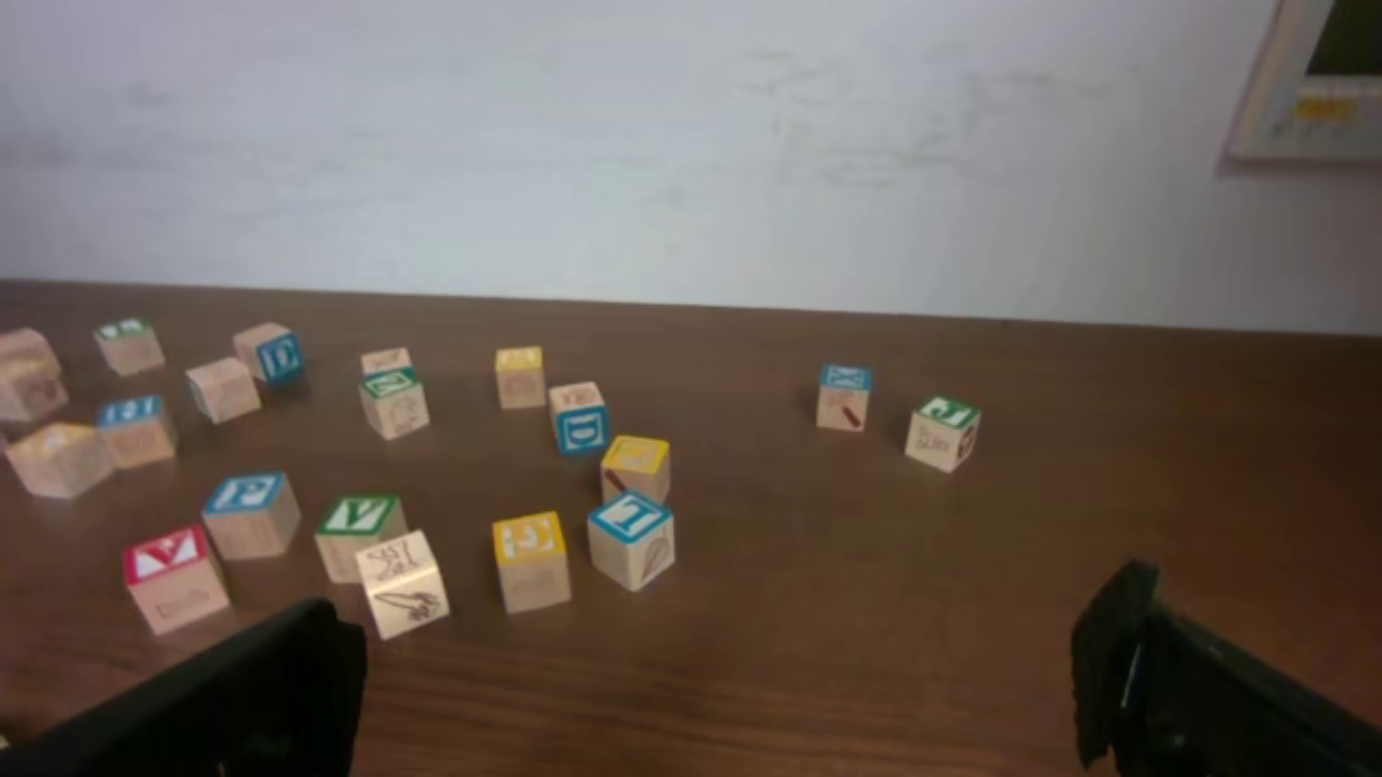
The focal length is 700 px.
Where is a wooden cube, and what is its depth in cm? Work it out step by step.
Pixel: (175, 581)
Endpoints: (158, 539), (191, 620)
Size in the image = √((191 - 158)² + (620 - 539)²) = 87 px
Actual size ≈ 4.1 cm
Distance from the camera = focal length · actual size / size in the image = 700 · 4.1 / 87 = 33.0 cm
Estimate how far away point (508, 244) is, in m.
0.635
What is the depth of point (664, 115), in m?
0.565
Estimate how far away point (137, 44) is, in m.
0.583
